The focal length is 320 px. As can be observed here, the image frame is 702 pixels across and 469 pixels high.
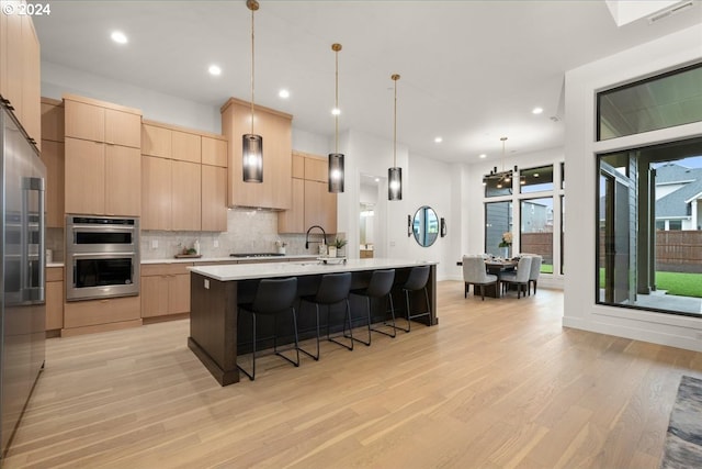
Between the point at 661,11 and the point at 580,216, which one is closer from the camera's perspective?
the point at 661,11

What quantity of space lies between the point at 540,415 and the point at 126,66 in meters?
6.01

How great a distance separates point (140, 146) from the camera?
4629 mm

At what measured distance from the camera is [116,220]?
4.34 meters

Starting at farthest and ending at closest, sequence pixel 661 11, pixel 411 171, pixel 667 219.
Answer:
pixel 411 171
pixel 667 219
pixel 661 11

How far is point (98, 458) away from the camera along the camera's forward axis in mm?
1814

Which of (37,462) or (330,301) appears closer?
(37,462)

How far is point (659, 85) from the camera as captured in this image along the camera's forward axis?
3900mm

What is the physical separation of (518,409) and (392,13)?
3782 mm

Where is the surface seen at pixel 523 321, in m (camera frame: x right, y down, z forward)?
(2.61, 1.31, 4.85)

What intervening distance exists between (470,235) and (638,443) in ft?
26.9

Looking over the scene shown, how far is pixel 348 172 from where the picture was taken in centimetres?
669

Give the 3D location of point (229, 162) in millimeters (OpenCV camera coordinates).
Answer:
(-2029, -1212, 5379)

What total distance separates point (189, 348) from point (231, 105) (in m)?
3.80

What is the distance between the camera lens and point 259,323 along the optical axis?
3457 millimetres

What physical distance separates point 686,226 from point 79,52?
7.79m

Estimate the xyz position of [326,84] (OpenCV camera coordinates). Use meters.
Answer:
(-0.37, -2.26, 4.84)

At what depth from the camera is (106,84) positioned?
4691mm

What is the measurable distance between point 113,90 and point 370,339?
5.10 m

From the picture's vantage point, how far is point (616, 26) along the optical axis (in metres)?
3.53

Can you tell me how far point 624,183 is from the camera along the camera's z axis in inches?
169

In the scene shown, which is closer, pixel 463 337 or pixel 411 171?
pixel 463 337

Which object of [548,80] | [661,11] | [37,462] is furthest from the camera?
[548,80]
